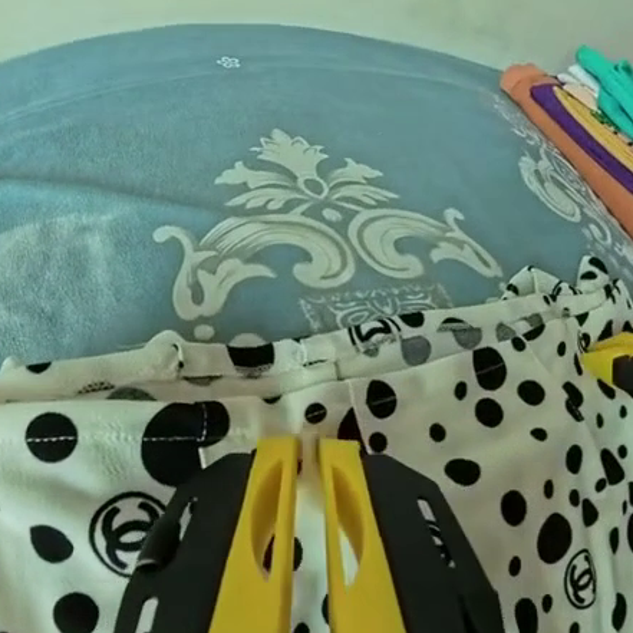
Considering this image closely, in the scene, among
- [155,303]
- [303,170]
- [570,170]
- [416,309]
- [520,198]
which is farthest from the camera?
[570,170]

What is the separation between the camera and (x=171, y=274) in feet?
0.980

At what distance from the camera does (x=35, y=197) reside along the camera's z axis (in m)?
0.315

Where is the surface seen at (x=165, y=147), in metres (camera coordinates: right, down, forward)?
(-0.142, -0.174, 0.379)

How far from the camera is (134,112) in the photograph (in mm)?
403

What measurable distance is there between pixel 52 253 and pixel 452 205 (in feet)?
1.268

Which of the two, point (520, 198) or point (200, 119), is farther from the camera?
point (520, 198)

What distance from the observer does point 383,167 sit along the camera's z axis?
0.441 m

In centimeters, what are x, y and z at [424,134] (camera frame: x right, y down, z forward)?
(13.6, -24.5, 51.3)

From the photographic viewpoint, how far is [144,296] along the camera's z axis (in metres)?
0.284

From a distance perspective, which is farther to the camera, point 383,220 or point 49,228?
point 383,220

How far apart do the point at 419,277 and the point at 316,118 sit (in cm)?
23.9

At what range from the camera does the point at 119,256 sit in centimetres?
29.9

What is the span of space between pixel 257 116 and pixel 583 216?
47.5cm

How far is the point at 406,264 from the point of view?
363 millimetres

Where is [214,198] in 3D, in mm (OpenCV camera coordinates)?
(-87, -106, 352)

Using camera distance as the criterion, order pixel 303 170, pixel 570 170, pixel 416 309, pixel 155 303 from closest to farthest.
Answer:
1. pixel 155 303
2. pixel 416 309
3. pixel 303 170
4. pixel 570 170

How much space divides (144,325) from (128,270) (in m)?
0.052

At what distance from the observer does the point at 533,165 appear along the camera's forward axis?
57.8 centimetres

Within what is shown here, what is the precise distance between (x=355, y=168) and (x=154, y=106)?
22.7 cm

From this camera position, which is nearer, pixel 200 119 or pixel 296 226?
pixel 296 226

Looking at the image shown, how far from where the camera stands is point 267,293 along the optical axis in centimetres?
30.5

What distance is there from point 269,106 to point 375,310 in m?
0.292
